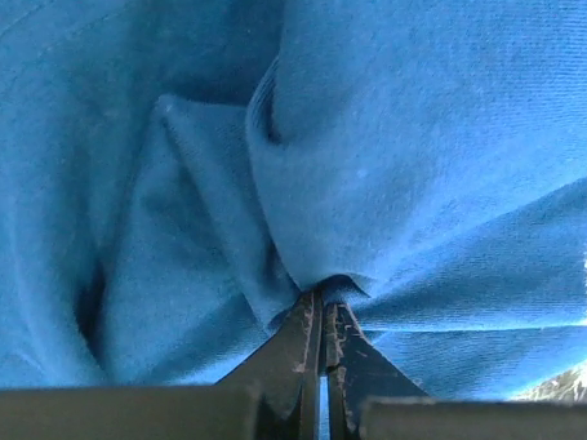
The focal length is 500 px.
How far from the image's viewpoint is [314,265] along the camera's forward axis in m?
0.140

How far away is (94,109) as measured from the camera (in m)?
0.135

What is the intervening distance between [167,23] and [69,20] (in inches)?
0.89

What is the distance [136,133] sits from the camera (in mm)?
141

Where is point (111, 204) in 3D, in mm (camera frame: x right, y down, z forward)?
(-51, -4, 145)

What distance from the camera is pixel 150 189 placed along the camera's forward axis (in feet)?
0.471

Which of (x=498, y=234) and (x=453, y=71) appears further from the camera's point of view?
(x=498, y=234)

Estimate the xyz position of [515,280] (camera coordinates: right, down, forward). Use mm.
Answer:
(75, 20, 163)

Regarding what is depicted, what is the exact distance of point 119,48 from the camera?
13.2 centimetres

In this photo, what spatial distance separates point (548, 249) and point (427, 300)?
0.048 m

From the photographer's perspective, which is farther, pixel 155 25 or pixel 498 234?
pixel 498 234

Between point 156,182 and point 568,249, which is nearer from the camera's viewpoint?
point 156,182

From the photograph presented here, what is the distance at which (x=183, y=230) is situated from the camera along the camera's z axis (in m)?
0.147

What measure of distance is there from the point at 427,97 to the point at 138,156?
3.16 inches

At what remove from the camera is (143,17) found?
0.130 m

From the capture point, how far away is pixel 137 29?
0.430 feet

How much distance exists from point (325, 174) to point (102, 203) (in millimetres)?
63

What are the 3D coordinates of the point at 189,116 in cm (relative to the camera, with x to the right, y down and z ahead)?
(-2.8, -2.7, 13.9)

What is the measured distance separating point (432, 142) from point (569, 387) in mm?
164

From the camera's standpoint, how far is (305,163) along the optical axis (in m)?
0.133
